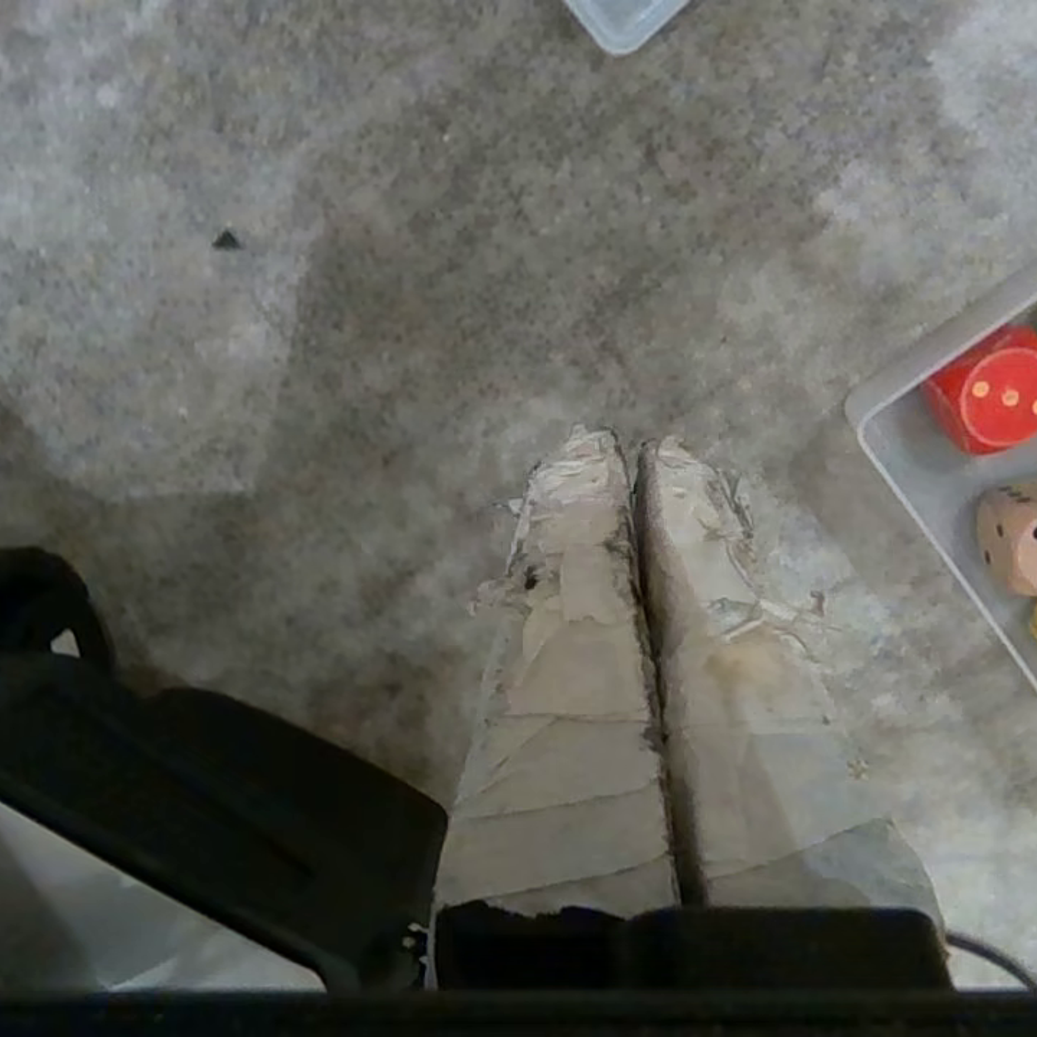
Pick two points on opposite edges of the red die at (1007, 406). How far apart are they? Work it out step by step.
True size: about 5.0 cm
Opposite edges: (971, 352), (1029, 440)
Size in pixels = sqrt((1029 - 971)^2 + (440 - 352)^2) = 105 px
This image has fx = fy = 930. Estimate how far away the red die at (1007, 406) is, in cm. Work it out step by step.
Distance from the camera = focal length * true size / size in pixels = 930 * 5.0 / 105 = 44.3 cm
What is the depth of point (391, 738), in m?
0.563
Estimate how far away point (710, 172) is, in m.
0.452
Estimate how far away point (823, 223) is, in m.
0.456
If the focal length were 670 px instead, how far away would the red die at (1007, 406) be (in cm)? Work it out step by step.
Distance from the camera = focal length * true size / size in pixels = 670 * 5.0 / 105 = 31.9 cm
